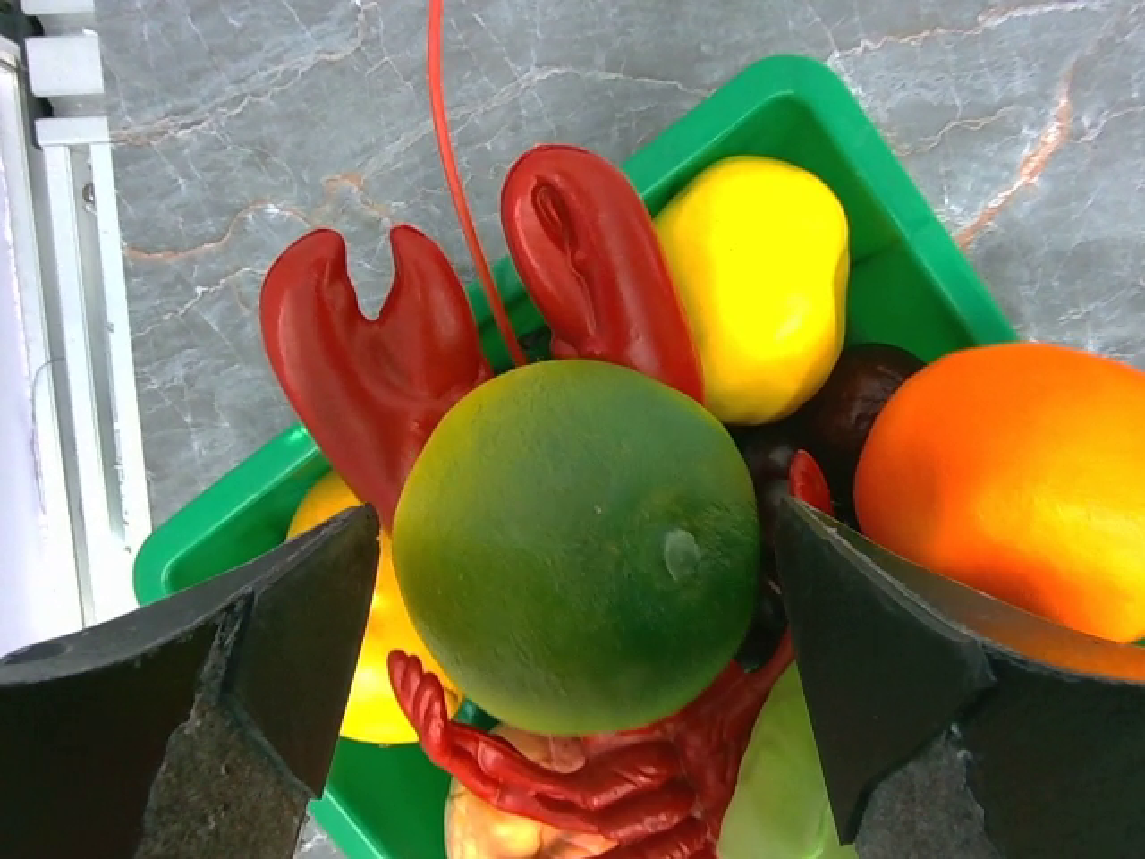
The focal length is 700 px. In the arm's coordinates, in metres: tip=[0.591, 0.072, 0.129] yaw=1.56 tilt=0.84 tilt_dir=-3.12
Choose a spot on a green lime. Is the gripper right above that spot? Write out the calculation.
Green lime: at (578, 532)
Going straight down, the gripper lands at: (575, 520)
Offset right in the picture ~ 0.002 m
Offset up in the picture ~ 0.003 m
Picture right, in the arm's axes = (cos(yaw), sin(yaw)) = (cos(1.56), sin(1.56)) = (0.011, 1.000)
Picture up, in the arm's axes = (-sin(yaw), cos(yaw)) = (-1.000, 0.011)
Move = offset right * picture right + offset up * picture up = 0.002 * (0.011, 1.000) + 0.003 * (-1.000, 0.011) = (-0.003, 0.002) m
Target = tip + move = (0.591, 0.072) + (-0.003, 0.002) = (0.588, 0.074) m
Distance to move = sqrt((-0.003)**2 + 0.002**2) = 0.004 m
Lined up (within 0.02 m)? 0.004 < 0.02, so yes
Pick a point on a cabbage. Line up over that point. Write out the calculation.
Cabbage: at (777, 818)
Going straight down, the gripper lands at: (575, 520)
Offset right in the picture ~ 0.040 m
Offset up in the picture ~ -0.057 m
Picture right, in the arm's axes = (cos(yaw), sin(yaw)) = (cos(1.56), sin(1.56)) = (0.011, 1.000)
Picture up, in the arm's axes = (-sin(yaw), cos(yaw)) = (-1.000, 0.011)
Move = offset right * picture right + offset up * picture up = 0.040 * (0.011, 1.000) + (-0.057) * (-1.000, 0.011) = (0.057, 0.039) m
Target = tip + move = (0.591, 0.072) + (0.057, 0.039) = (0.648, 0.111) m
Distance to move = sqrt(0.057**2 + 0.039**2) = 0.069 m
Already lined up (within 0.02 m)? 0.069 >= 0.02, so no
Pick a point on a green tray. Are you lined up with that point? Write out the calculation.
Green tray: at (920, 299)
Going straight down, the gripper lands at: (575, 520)
Offset right in the picture ~ 0.098 m
Offset up in the picture ~ 0.054 m
Picture right, in the arm's axes = (cos(yaw), sin(yaw)) = (cos(1.56), sin(1.56)) = (0.011, 1.000)
Picture up, in the arm's axes = (-sin(yaw), cos(yaw)) = (-1.000, 0.011)
Move = offset right * picture right + offset up * picture up = 0.098 * (0.011, 1.000) + 0.054 * (-1.000, 0.011) = (-0.053, 0.099) m
Target = tip + move = (0.591, 0.072) + (-0.053, 0.099) = (0.538, 0.171) m
Distance to move = sqrt((-0.053)**2 + 0.099**2) = 0.112 m
Lined up (within 0.02 m)? 0.112 >= 0.02, so no
